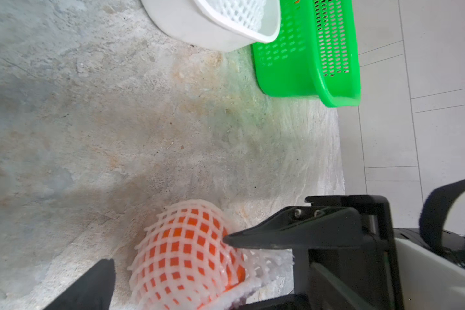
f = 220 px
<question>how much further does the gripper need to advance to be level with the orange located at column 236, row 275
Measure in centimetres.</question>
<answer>That'd be 2.7 cm.</answer>
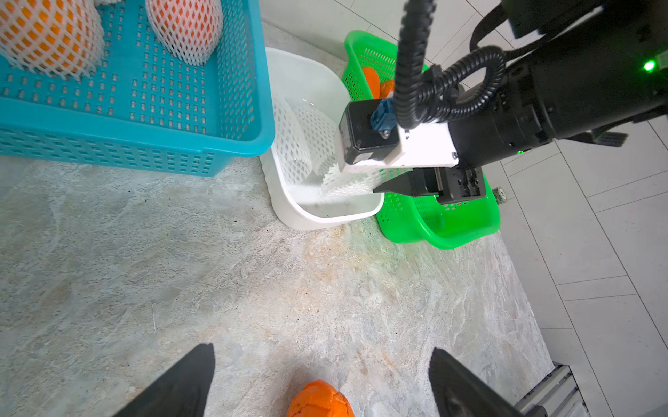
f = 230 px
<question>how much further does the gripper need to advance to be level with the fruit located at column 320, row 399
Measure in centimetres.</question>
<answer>That'd be 5.7 cm.</answer>
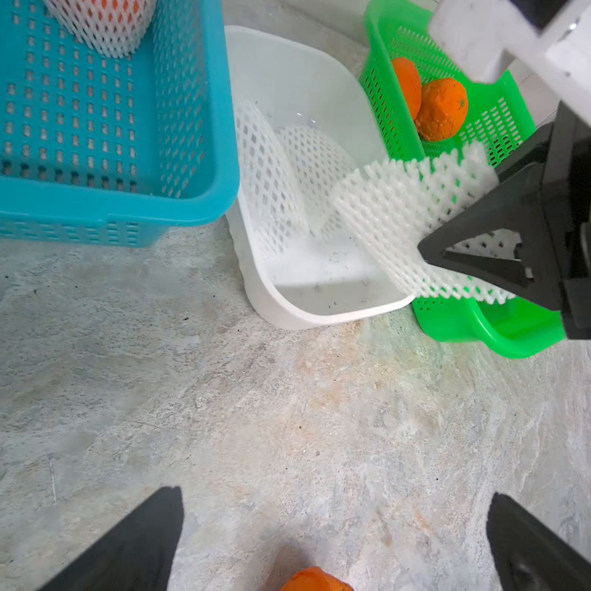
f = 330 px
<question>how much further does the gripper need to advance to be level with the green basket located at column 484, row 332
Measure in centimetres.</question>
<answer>That'd be 17.5 cm.</answer>
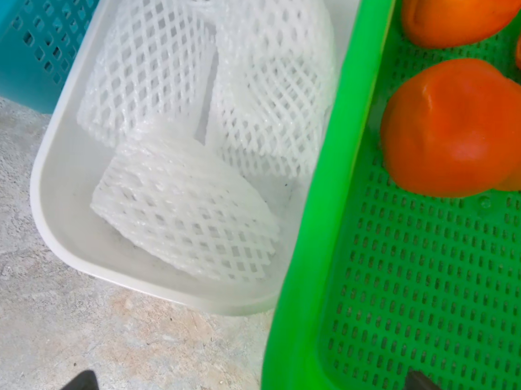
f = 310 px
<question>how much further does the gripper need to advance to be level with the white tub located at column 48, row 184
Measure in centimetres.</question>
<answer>That'd be 9.5 cm.</answer>
